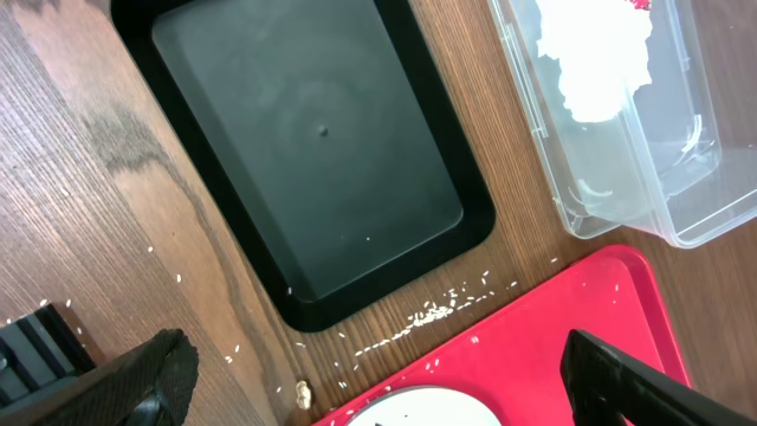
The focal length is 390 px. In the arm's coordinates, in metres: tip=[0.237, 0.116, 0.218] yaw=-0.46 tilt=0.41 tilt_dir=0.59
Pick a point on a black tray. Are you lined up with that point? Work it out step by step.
Black tray: at (296, 83)
Where the gripper would land: (319, 225)
Error right in the picture: about -0.018 m
Error up in the picture: about 0.113 m
Picture right, in the arm's axes = (cos(yaw), sin(yaw)) = (cos(-0.46), sin(-0.46)) = (0.896, -0.444)
Picture up, in the arm's axes = (-sin(yaw), cos(yaw)) = (0.444, 0.896)
Move = error right * picture right + error up * picture up = -0.018 * (0.896, -0.444) + 0.113 * (0.444, 0.896) = (0.034, 0.109) m
New position = tip + move = (0.237, 0.116) + (0.034, 0.109) = (0.271, 0.225) m
Distance to move = sqrt(0.034^2 + 0.109^2) = 0.114 m
Lined up (within 0.02 m)? 0.114 >= 0.02, so no
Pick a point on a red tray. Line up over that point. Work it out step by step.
Red tray: at (600, 299)
Where the gripper would land: (319, 225)
Error right in the picture: about 0.284 m
Error up in the picture: about -0.082 m
Picture right, in the arm's axes = (cos(yaw), sin(yaw)) = (cos(-0.46), sin(-0.46)) = (0.896, -0.444)
Picture up, in the arm's axes = (-sin(yaw), cos(yaw)) = (0.444, 0.896)
Move = error right * picture right + error up * picture up = 0.284 * (0.896, -0.444) + (-0.082) * (0.444, 0.896) = (0.218, -0.200) m
New position = tip + move = (0.237, 0.116) + (0.218, -0.200) = (0.455, -0.084) m
Distance to move = sqrt(0.218^2 + (-0.200)^2) = 0.296 m
Lined up before moving (within 0.02 m)? 0.296 >= 0.02, so no
